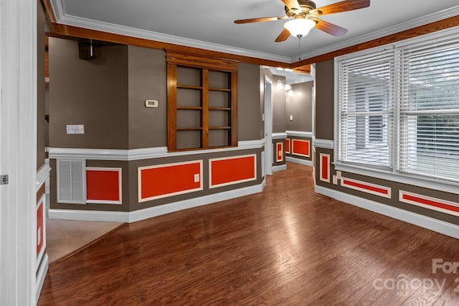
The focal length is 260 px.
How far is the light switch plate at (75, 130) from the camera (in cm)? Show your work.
Endpoints: (66, 129), (84, 129)
Actual size ≈ 23.4 cm
Size in pixels = 84 - 66 = 18 px
Depth = focal length × actual size / size in pixels = 260 × 23.4 / 18 = 338.0 cm
